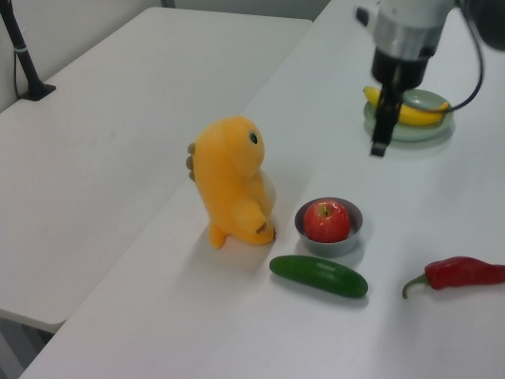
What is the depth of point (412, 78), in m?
0.781
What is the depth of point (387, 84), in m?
0.791
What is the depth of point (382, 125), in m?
0.795
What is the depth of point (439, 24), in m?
0.729
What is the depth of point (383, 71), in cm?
78.5
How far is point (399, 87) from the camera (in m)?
0.790
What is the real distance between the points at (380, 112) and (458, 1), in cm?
17.3
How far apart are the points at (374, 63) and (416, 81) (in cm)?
6.2
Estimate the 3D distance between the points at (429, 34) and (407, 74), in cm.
6.7
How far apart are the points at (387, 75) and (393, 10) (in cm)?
9.5
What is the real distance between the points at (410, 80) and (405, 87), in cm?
1.4
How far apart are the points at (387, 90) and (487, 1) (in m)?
0.196
